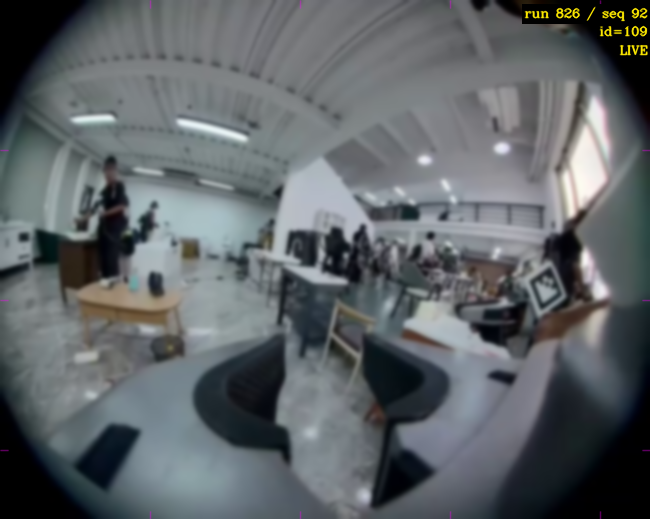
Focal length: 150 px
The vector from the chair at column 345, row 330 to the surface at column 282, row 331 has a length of 0.90 meters.
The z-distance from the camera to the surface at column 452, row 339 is 0.53 meters.
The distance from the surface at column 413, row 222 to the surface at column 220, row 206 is 8.04 meters.
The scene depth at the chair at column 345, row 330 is 1.26 meters.
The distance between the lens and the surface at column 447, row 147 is 4.66 meters.
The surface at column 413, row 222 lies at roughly 6.26 meters from the camera.
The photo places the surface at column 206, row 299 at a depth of 2.06 meters.
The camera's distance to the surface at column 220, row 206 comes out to 5.03 meters.
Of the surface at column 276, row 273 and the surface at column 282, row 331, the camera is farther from the surface at column 276, row 273.
